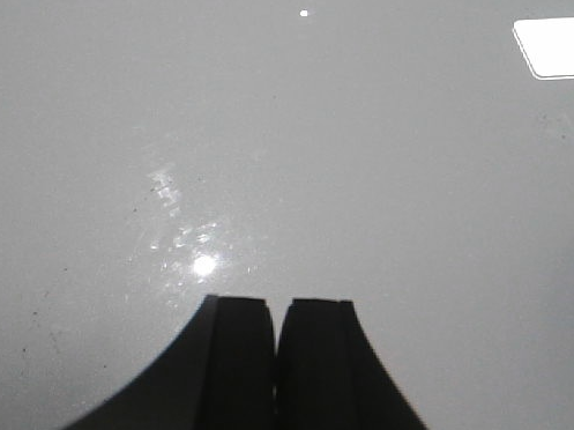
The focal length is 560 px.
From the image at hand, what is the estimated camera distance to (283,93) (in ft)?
1.352

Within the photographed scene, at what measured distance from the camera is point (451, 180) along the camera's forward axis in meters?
0.367

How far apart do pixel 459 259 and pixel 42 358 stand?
0.774 ft

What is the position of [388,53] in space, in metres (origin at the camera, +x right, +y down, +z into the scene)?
(0.078, -0.124, 0.437)

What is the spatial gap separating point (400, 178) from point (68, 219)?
20.9cm

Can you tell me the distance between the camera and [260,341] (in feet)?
0.322

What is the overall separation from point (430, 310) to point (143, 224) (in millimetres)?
175

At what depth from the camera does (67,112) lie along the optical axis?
39.7 centimetres

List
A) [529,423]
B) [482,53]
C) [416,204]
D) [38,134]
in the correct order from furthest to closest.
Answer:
1. [482,53]
2. [38,134]
3. [416,204]
4. [529,423]

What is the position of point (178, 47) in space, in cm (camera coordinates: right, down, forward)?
(-8.4, -12.9, 43.9)

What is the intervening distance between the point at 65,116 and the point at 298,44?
0.182 meters

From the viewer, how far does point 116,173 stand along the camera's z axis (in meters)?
0.366

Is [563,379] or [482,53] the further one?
[482,53]

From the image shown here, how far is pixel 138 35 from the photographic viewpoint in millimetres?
447

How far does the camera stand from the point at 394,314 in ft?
1.024

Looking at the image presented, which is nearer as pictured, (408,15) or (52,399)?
(52,399)

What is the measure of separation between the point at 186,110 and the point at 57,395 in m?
0.206

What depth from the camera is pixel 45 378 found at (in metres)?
0.289

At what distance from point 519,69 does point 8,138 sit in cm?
36.9

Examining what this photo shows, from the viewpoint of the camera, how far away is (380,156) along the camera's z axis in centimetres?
37.8

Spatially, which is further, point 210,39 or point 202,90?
point 210,39

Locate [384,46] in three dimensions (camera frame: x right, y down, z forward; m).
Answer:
(0.075, -0.131, 0.442)

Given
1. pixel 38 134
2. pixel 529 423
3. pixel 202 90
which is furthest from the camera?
pixel 202 90
